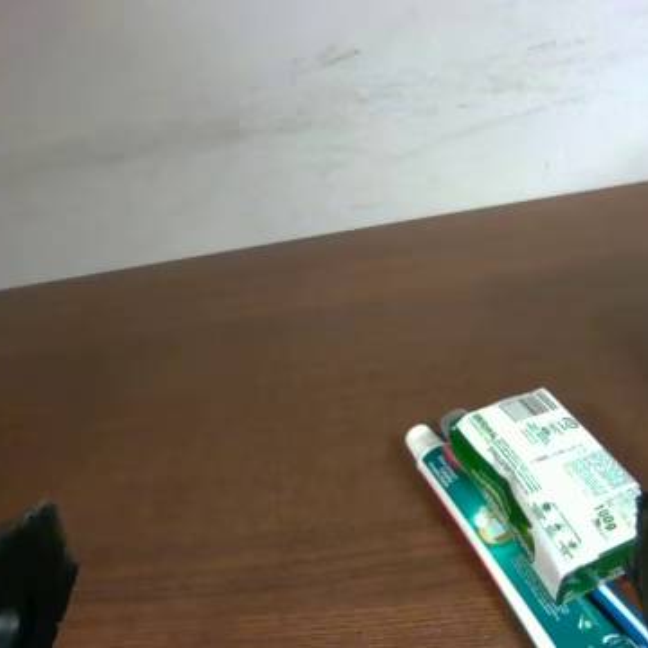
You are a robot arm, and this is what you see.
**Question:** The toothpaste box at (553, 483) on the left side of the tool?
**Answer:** No.

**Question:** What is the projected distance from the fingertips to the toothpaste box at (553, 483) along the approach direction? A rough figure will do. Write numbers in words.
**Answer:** Twelve centimetres.

